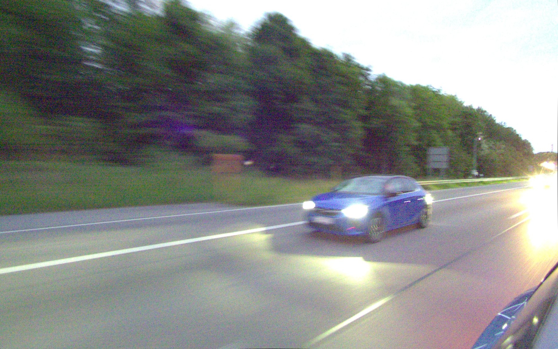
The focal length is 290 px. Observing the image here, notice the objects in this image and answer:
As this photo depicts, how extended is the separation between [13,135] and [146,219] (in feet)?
34.5

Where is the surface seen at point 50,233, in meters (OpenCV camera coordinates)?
(-5.35, 1.42, 6.86)

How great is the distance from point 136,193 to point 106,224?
4967 mm

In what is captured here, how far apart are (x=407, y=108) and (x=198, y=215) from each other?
33071 mm

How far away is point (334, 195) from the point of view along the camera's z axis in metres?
6.94

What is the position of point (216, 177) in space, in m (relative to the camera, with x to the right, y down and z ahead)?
(-3.32, 0.35, 16.16)

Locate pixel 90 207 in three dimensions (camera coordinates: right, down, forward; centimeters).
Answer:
(-697, 132, 1087)

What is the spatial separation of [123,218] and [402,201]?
8.17m

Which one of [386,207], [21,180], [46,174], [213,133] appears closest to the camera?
[386,207]

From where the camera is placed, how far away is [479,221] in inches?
340

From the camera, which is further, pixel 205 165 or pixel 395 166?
pixel 395 166

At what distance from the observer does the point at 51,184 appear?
11.8 m

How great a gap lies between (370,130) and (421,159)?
35.0 feet

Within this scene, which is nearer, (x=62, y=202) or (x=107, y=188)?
(x=62, y=202)

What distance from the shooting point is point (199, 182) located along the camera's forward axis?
49.9ft

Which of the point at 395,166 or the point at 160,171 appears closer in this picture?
the point at 160,171

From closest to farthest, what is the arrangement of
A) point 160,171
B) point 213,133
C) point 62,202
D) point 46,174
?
point 62,202 < point 46,174 < point 160,171 < point 213,133

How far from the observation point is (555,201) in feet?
47.4

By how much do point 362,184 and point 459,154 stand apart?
48978 mm

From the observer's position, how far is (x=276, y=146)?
86.3ft

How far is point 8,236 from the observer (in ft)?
21.4

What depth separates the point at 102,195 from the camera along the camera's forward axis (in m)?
11.6

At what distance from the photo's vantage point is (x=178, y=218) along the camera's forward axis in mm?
9121
